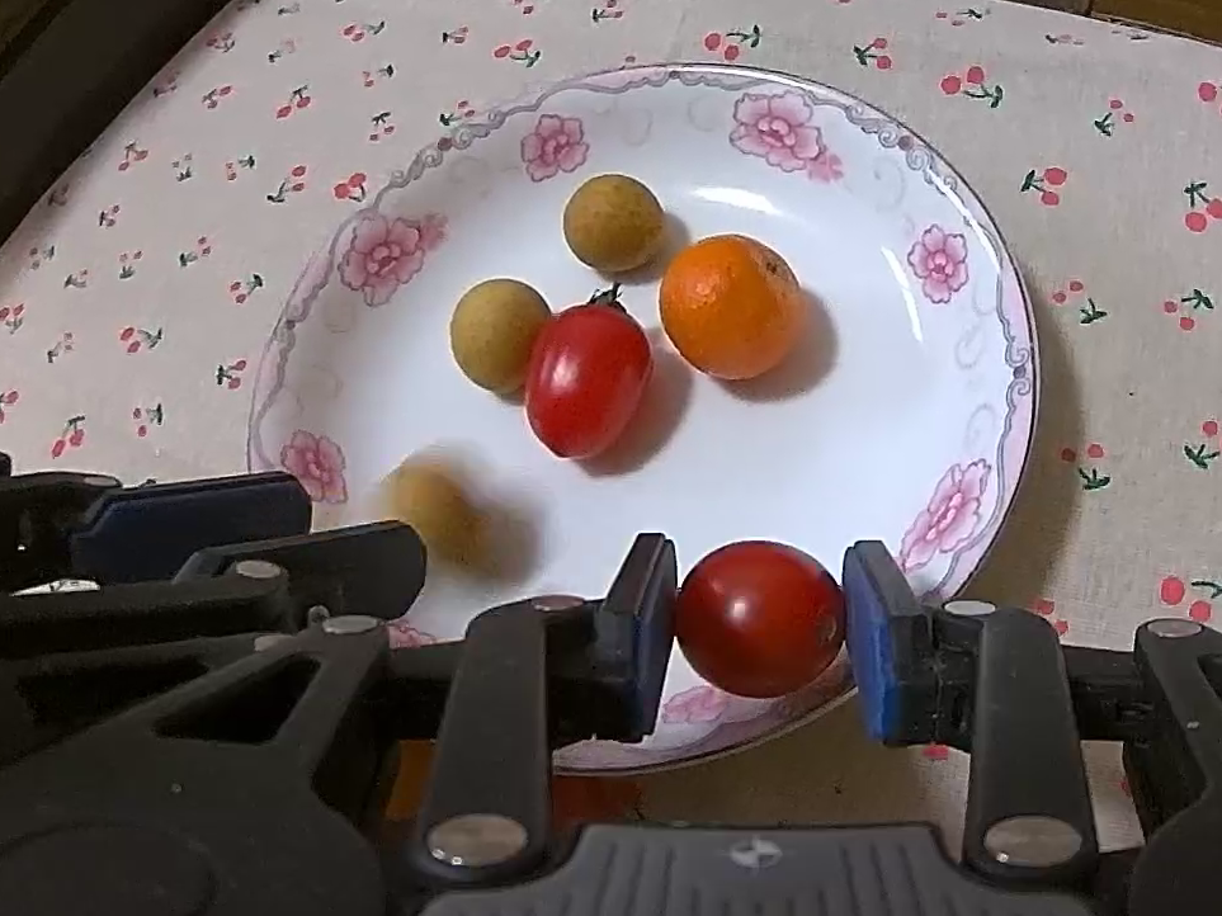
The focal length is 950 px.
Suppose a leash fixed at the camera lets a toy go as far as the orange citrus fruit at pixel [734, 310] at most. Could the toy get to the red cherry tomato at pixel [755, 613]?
yes
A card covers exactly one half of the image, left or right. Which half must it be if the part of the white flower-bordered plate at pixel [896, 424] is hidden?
right
